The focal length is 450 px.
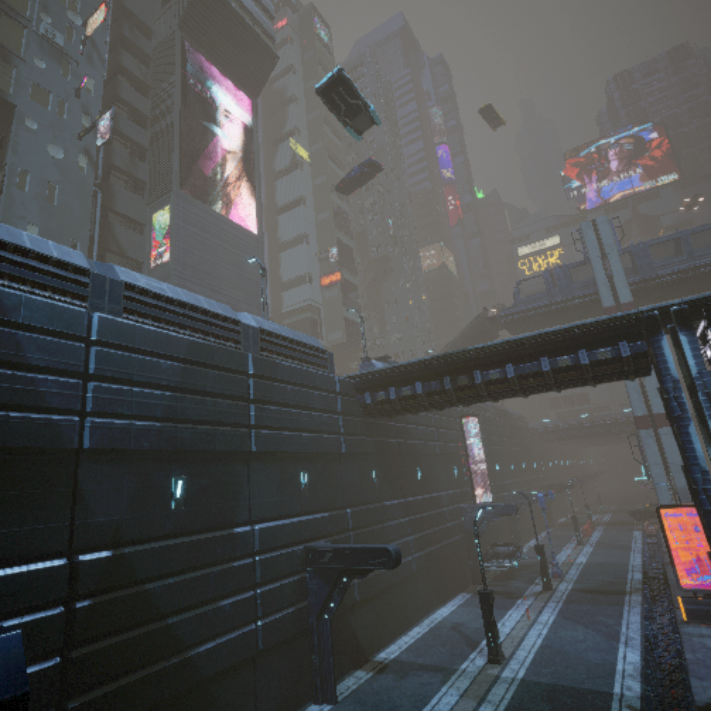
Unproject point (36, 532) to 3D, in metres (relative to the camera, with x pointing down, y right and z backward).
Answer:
(3.86, -7.02, -9.44)

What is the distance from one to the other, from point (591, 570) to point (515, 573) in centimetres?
497

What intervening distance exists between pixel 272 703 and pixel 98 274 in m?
14.1

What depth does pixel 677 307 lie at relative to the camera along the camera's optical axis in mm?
16970

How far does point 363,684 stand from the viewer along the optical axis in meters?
17.0

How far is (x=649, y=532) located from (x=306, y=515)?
4149 cm

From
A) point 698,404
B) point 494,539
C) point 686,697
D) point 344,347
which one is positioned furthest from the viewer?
point 344,347

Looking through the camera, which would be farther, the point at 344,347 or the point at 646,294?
the point at 344,347

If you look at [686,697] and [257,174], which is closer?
[686,697]

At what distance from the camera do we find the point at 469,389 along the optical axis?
20569 mm

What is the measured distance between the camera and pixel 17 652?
5.23 metres

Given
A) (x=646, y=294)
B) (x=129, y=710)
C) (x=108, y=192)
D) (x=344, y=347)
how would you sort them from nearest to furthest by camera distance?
(x=129, y=710), (x=108, y=192), (x=646, y=294), (x=344, y=347)

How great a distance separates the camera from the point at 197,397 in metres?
13.9

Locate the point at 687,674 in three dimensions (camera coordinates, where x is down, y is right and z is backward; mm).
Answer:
(9904, 10233, -15397)

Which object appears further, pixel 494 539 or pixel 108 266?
pixel 494 539

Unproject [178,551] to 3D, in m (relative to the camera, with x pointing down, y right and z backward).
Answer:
(5.38, -4.90, -12.22)

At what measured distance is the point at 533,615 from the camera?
78.3 ft

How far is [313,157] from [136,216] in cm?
4269

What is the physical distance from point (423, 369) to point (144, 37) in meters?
36.0

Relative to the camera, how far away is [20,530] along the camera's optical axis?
9.19 m

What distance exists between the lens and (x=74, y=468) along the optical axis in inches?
410

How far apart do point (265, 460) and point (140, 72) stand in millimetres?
33872

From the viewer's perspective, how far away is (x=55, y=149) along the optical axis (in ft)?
79.8
